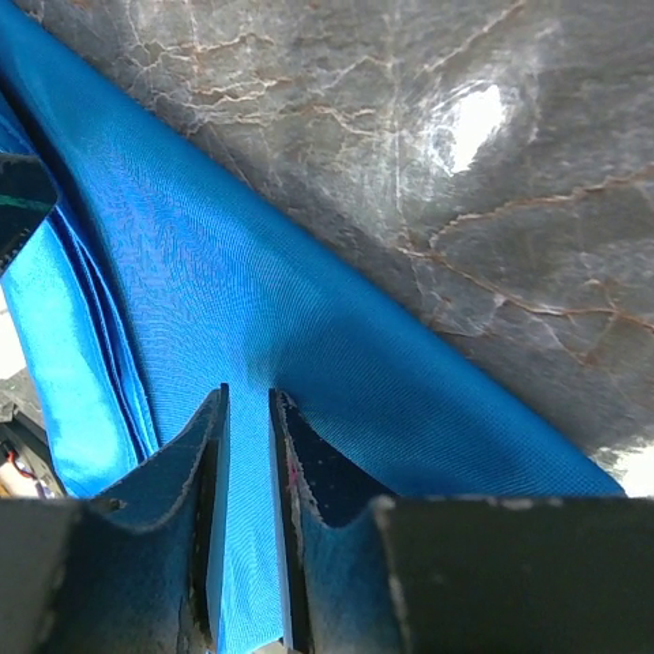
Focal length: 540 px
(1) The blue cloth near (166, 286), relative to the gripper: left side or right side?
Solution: Left
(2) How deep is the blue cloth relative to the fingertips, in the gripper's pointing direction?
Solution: Roughly 2.7 cm
